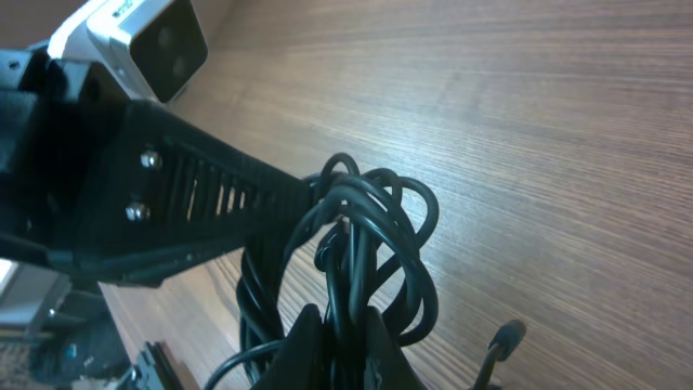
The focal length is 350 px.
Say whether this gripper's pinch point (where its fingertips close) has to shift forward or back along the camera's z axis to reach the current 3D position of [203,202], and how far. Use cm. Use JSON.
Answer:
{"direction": "forward", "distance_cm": 3.8}

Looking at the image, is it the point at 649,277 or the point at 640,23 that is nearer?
the point at 649,277

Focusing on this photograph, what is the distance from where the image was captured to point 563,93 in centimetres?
27.8

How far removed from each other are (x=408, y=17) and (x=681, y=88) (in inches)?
10.79

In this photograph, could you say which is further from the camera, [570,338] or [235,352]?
[235,352]

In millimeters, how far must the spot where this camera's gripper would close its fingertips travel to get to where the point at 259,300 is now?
55

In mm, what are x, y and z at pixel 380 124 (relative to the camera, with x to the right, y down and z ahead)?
(41, -76, 382)

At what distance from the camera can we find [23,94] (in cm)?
10.7

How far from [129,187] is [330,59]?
40.2cm

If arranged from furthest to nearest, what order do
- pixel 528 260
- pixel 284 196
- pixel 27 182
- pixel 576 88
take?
pixel 576 88 → pixel 528 260 → pixel 284 196 → pixel 27 182

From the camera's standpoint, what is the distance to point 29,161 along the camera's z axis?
0.350ft

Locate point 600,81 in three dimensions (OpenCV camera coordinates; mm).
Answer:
(197, -86, 265)

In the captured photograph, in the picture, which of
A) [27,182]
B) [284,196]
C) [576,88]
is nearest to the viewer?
[27,182]

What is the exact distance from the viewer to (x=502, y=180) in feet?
0.926

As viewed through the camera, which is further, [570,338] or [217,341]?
[217,341]

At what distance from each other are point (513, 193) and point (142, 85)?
258 mm

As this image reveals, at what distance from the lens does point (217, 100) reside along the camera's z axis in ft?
2.084

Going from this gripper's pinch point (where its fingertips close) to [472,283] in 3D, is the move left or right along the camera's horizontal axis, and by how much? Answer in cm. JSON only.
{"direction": "right", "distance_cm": 9.9}

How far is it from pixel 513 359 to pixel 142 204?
24.2 centimetres

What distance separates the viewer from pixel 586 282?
22.7 cm

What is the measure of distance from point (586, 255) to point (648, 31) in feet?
0.576

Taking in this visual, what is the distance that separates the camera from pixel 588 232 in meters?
0.236

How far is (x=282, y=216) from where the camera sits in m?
0.139

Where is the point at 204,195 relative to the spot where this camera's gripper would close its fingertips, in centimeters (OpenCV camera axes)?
(-5.3, -3.4, 3.9)

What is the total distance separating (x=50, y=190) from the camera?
4.45 inches

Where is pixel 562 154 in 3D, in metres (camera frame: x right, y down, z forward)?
(0.165, -0.030, 0.263)

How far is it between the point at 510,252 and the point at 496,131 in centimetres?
10.6
